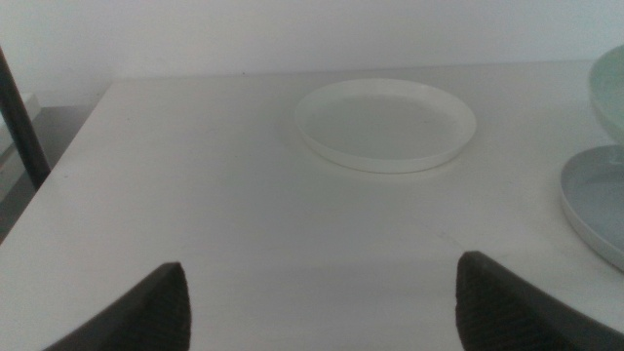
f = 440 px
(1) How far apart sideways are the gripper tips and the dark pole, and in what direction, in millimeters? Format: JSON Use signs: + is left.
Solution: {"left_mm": 254}
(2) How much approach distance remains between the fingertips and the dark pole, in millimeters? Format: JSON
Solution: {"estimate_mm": 271}
